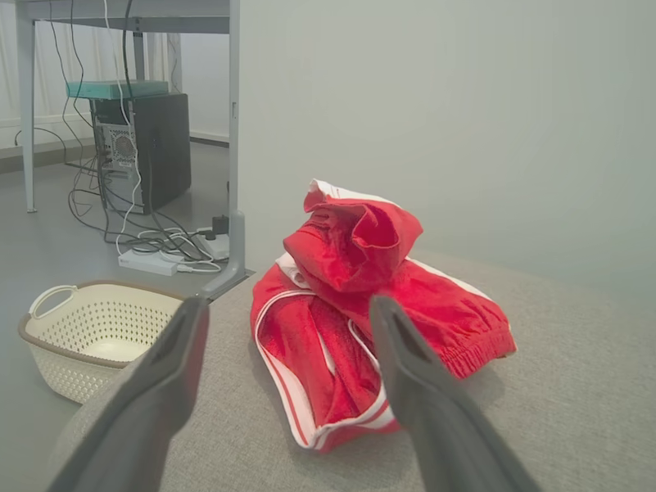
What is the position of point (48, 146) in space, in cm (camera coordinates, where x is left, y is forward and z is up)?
(130.0, 179.6, 47.0)

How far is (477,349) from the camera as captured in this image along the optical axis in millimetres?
254

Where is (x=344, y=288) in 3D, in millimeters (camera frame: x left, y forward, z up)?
(-10, 248, -27)

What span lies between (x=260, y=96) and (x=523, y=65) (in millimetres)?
499

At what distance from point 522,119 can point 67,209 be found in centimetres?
160.3

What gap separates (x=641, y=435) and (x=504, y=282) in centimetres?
26.1

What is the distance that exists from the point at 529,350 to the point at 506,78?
53.5cm

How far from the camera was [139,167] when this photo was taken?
133.3 centimetres

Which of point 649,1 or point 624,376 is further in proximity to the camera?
point 649,1

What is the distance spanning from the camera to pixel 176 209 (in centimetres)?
154.5

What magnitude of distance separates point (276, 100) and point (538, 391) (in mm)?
754

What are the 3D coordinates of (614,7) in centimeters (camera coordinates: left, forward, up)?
(-43.2, 64.8, 36.0)

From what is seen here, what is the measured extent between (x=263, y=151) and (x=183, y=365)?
0.876m

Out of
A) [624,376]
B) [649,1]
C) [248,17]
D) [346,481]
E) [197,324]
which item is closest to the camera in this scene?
[197,324]

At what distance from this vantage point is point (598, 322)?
0.432 meters

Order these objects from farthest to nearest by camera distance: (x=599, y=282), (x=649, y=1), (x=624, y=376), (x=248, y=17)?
(x=248, y=17), (x=599, y=282), (x=649, y=1), (x=624, y=376)

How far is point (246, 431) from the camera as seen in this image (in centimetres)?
25.7

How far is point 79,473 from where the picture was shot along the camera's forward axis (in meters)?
0.055

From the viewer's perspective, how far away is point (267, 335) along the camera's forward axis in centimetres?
28.9

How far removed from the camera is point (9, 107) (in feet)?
5.765

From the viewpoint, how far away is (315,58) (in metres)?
0.820

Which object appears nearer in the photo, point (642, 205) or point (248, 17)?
point (642, 205)
